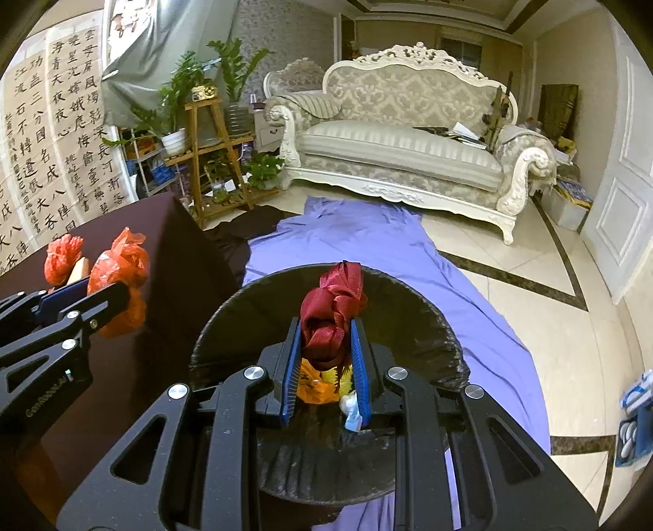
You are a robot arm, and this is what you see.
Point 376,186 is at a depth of 145.9 cm.
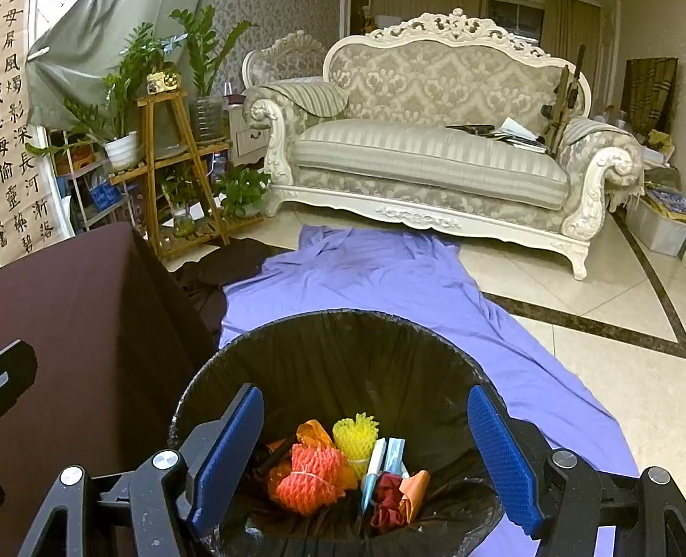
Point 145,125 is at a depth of 114.3 cm.
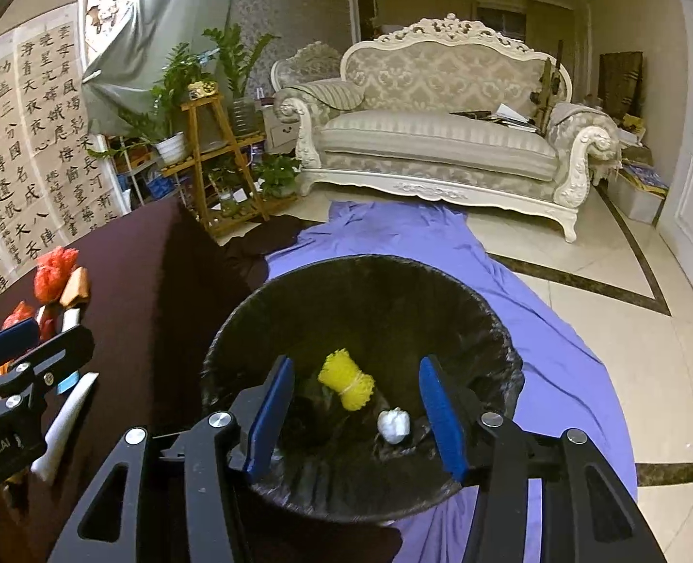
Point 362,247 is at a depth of 130.1 cm.
